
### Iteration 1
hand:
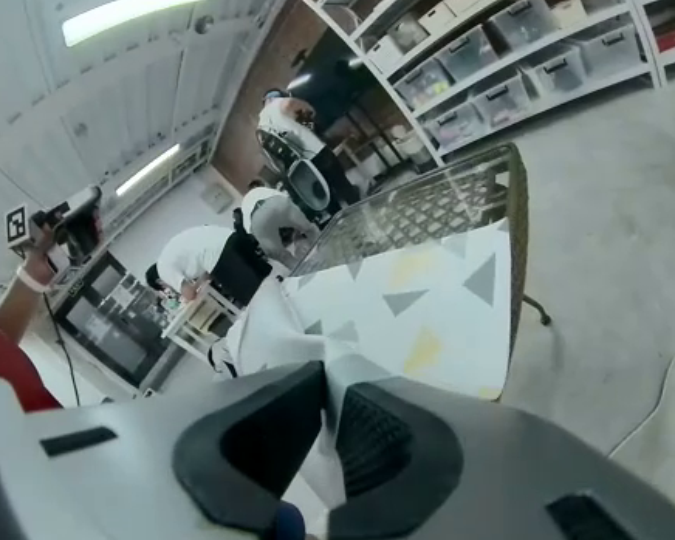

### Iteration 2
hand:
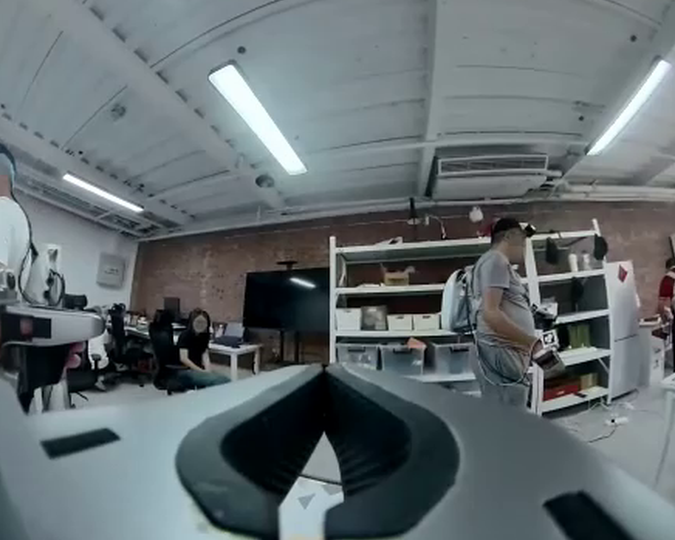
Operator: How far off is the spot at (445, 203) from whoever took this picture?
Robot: 2.66 m.
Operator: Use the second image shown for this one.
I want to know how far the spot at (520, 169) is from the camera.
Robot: 1.92 m.
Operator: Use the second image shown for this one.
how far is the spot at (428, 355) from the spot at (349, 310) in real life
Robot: 0.89 m.
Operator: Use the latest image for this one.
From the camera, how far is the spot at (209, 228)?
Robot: 3.53 m.
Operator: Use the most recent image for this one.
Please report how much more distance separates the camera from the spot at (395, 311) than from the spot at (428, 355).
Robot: 0.52 m.
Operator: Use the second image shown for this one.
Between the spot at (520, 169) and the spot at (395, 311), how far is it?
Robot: 2.07 m.
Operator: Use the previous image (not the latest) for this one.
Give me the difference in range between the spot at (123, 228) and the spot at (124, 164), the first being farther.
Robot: 0.88 m.
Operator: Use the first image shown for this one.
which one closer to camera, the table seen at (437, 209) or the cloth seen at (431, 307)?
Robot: The cloth.
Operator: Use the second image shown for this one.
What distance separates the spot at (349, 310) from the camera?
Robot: 2.21 m.
